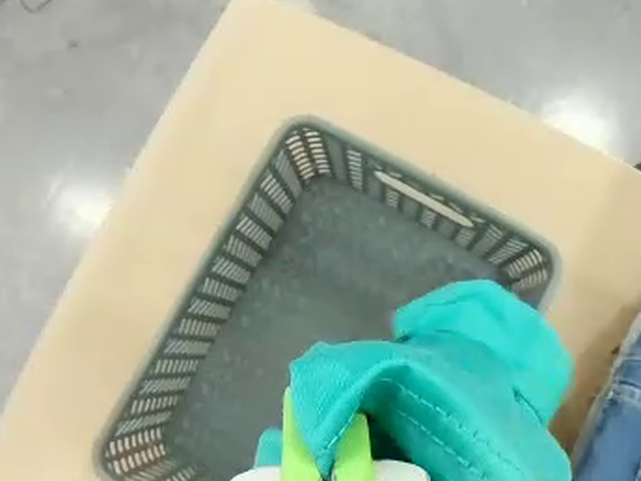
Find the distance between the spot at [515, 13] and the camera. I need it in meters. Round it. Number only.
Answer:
1.51
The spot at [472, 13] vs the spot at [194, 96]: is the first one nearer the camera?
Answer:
no
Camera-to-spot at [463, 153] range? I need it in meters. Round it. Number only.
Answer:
0.58
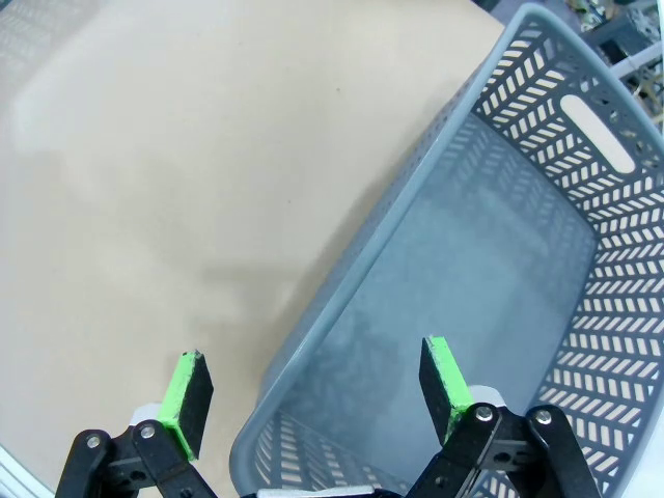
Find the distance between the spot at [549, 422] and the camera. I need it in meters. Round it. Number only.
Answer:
0.08
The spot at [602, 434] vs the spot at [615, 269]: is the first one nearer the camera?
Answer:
yes
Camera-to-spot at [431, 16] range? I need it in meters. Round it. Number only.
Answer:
0.30
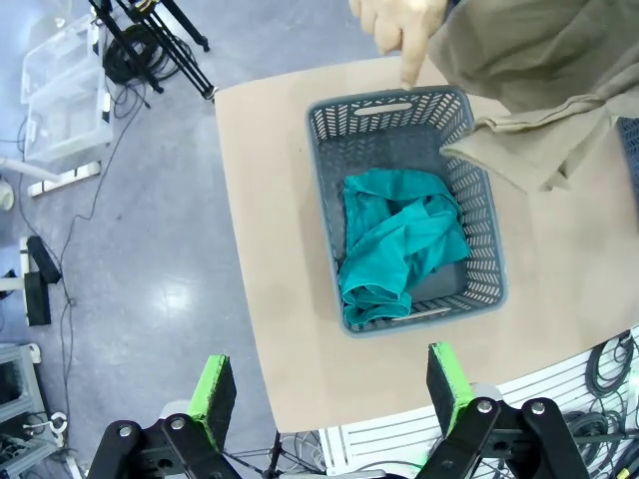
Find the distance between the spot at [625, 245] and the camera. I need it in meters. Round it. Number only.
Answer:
0.54
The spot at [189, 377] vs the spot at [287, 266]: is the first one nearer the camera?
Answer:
no
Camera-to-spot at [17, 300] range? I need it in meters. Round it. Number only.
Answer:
1.47
